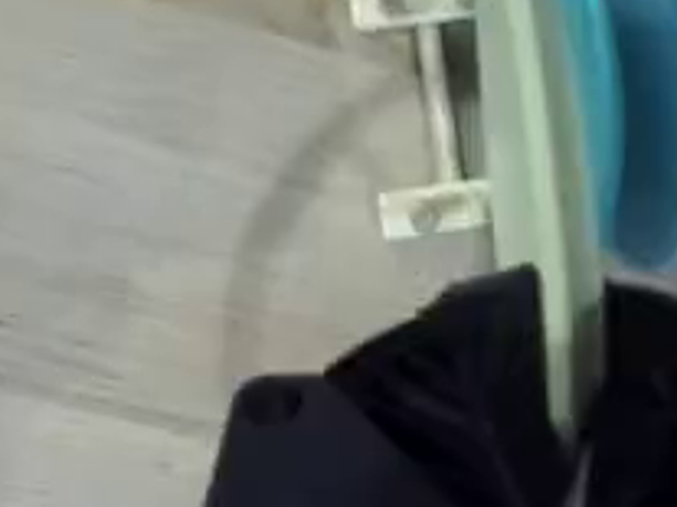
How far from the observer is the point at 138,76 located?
40.5cm

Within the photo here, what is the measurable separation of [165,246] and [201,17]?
76 millimetres

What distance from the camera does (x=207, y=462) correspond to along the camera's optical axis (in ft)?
1.366

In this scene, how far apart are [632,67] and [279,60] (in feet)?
0.452

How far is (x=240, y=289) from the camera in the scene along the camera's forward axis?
0.410 m

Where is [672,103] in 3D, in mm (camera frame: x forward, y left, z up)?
(289, -83, 38)

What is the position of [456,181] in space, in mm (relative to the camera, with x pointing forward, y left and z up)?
(390, -39, 24)

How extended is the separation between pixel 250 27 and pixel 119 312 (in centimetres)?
10.3

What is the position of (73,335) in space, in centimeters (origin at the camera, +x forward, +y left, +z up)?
(41.4, 8.4, -2.6)

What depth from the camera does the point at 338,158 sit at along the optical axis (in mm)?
405

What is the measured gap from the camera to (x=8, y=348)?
415 mm

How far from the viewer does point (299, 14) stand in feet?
1.314

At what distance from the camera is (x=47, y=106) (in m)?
0.407

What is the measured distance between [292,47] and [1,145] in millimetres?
97

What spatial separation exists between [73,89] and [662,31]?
7.90 inches

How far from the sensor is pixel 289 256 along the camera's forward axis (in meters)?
0.409

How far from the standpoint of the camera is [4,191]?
1.345 ft

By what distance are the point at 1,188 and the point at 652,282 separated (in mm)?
216
